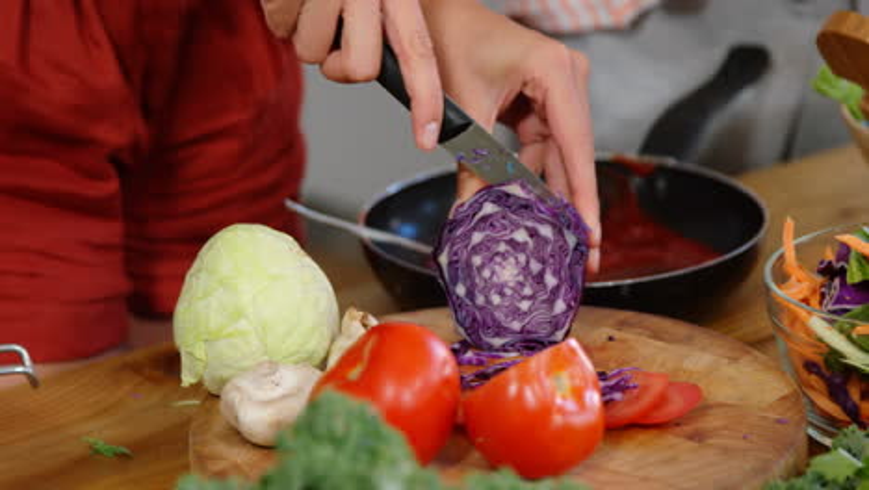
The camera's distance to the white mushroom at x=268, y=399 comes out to 950 millimeters.
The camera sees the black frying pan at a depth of 1306 millimeters.
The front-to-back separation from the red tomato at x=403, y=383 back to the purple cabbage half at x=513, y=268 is 230 millimeters.
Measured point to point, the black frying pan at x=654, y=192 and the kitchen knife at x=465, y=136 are 272 millimeters apart.
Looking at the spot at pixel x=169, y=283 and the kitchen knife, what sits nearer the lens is the kitchen knife.
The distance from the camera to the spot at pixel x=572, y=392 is 890 millimeters.
